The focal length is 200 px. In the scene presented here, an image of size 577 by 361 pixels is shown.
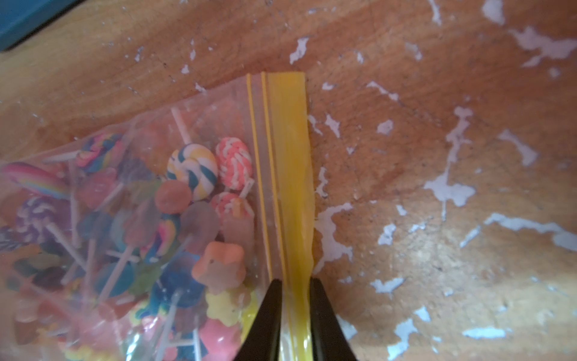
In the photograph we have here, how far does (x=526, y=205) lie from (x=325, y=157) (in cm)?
7.7

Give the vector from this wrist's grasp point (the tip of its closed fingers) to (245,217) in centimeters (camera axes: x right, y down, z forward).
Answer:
(-2.3, -3.1, 0.6)

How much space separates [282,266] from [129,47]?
0.463 ft

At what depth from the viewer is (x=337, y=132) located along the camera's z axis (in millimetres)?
91

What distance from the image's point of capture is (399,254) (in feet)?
0.294

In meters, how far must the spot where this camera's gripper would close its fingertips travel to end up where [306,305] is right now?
0.013

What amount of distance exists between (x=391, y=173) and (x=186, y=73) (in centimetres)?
11.2

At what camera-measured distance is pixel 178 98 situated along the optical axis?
11.0 centimetres

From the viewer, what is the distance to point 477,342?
86 mm

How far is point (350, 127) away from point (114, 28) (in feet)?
0.469

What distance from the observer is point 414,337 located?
92mm

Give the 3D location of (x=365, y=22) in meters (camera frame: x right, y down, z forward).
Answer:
(0.030, -0.059, 0.084)

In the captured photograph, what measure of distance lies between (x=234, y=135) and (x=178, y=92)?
41mm

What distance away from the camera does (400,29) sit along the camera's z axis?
8.1 cm

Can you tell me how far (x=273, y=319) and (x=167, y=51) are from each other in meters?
0.130

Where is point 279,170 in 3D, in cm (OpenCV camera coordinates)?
(-0.6, -0.2, 9.7)

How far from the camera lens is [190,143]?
104mm

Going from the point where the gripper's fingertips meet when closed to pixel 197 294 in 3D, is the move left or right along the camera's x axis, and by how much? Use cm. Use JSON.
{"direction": "left", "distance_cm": 4.7}

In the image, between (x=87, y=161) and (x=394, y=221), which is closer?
(x=394, y=221)

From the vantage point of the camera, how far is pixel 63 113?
133mm

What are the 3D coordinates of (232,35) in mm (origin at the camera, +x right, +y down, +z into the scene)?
(-29, -64, 99)

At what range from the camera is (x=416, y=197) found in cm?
8.6

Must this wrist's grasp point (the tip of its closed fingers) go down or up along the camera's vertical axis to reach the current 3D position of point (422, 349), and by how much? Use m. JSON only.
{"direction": "down", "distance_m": 0.024}
